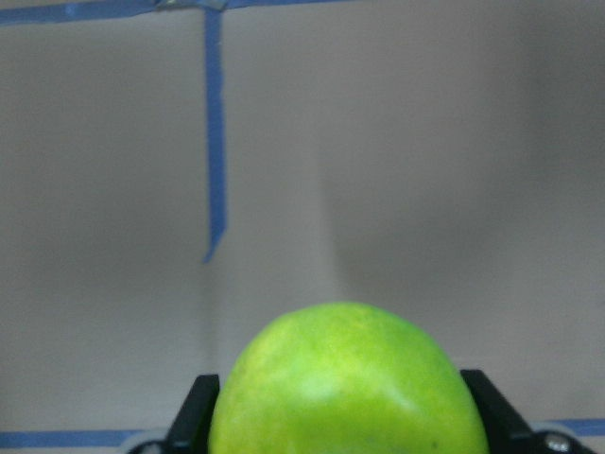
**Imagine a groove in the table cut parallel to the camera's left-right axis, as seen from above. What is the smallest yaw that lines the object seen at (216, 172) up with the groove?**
Around 89°.

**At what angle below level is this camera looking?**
Around 86°.

